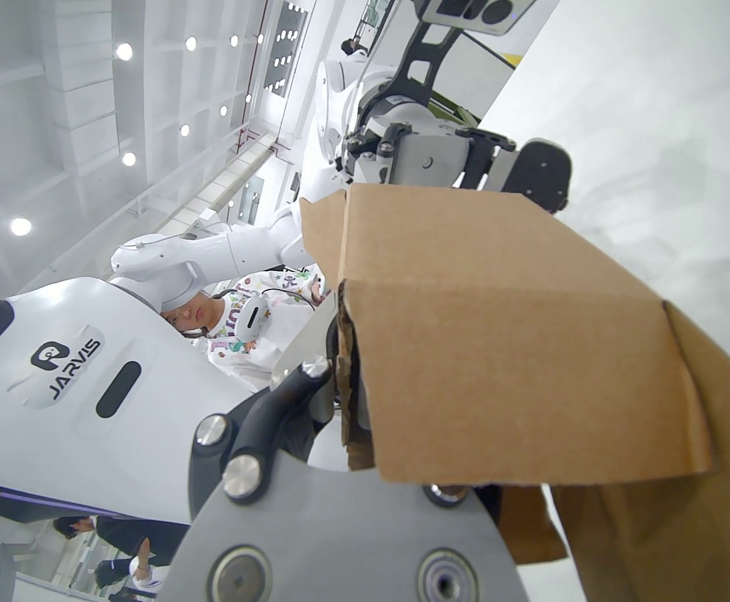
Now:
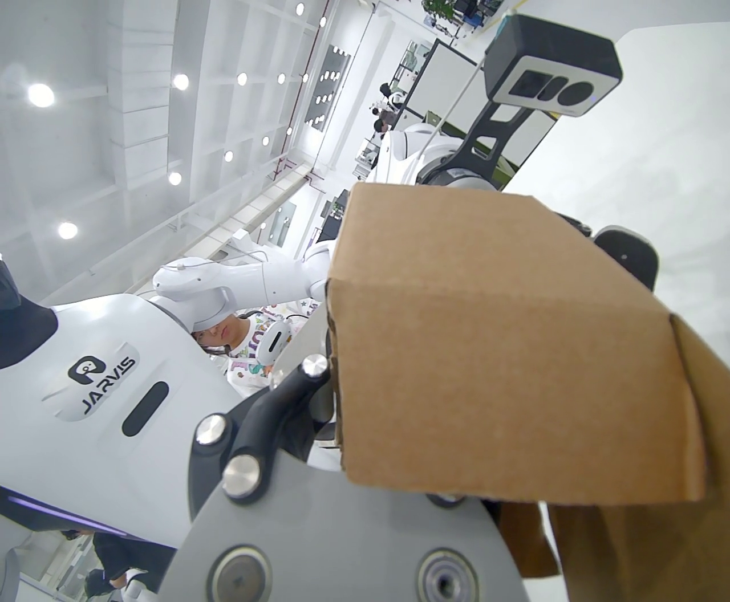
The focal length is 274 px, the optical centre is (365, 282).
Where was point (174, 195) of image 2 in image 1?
[131, 178]
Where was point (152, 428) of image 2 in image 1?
[128, 408]
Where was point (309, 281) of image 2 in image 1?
[278, 246]
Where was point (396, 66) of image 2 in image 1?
[357, 23]
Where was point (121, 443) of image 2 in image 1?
[97, 426]
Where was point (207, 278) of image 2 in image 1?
[170, 254]
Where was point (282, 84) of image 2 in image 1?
[236, 47]
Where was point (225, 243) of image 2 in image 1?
[192, 225]
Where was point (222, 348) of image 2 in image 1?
[199, 330]
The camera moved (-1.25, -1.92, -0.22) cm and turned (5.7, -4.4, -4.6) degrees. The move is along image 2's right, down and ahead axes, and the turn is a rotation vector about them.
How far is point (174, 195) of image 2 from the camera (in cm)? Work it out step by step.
In image 1: (131, 178)
Lens distortion: too large to triangulate
Estimated depth ~ 450.5 cm
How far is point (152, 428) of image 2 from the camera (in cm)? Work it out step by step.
In image 1: (128, 408)
Lens distortion: too large to triangulate
Estimated depth ~ 30.6 cm
